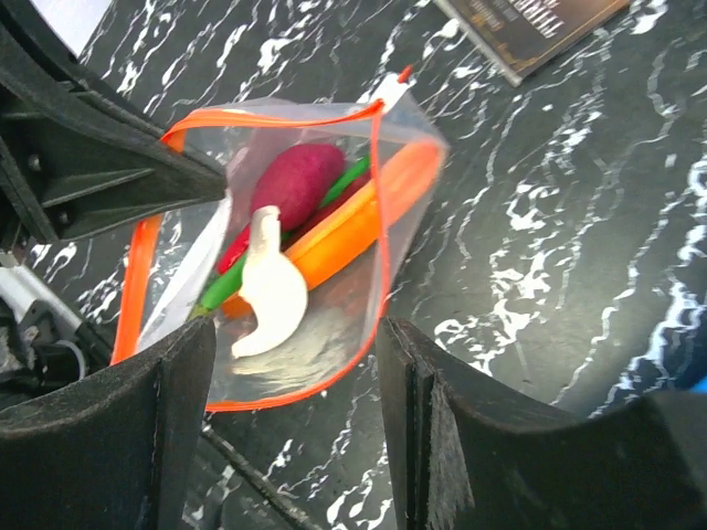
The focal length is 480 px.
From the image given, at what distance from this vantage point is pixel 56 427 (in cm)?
5.8

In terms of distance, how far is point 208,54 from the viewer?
531mm

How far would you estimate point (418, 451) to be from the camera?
9.3 centimetres

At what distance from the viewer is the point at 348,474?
16.09 inches

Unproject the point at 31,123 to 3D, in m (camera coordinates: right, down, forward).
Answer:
(-0.124, -0.055, 0.175)

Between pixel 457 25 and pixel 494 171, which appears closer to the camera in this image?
pixel 494 171

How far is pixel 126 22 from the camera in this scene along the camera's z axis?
576 millimetres

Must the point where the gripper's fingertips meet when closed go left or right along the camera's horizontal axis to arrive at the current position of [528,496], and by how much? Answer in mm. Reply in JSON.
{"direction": "right", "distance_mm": 38}

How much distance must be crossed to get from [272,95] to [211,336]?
0.412 m

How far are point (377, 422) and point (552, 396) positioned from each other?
141 millimetres

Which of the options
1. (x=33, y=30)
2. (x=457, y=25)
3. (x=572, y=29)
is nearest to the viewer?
(x=33, y=30)

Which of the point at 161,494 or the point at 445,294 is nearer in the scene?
the point at 161,494

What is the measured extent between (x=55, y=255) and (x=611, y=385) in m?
0.582

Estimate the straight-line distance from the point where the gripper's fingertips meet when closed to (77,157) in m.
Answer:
0.124

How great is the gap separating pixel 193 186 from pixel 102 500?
17.5cm

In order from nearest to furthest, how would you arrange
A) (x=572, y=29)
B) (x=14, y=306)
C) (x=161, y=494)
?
(x=161, y=494), (x=572, y=29), (x=14, y=306)

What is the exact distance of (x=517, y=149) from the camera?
42.0 centimetres

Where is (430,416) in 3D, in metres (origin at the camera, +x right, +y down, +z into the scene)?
(0.013, 0.027, 0.085)

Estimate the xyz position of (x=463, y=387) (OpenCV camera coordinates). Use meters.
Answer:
(0.020, 0.022, 0.088)

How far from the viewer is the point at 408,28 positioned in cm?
46.9

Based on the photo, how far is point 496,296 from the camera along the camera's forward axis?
403mm

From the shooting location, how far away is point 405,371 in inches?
4.01

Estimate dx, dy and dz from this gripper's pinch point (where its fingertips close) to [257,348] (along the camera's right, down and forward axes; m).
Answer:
(-0.042, 0.034, 0.150)

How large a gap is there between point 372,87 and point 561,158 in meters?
0.185

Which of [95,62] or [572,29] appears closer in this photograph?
[572,29]

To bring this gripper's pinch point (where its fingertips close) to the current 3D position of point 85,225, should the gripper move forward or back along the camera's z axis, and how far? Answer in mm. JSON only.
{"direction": "forward", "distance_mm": 64}

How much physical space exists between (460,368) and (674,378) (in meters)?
0.341
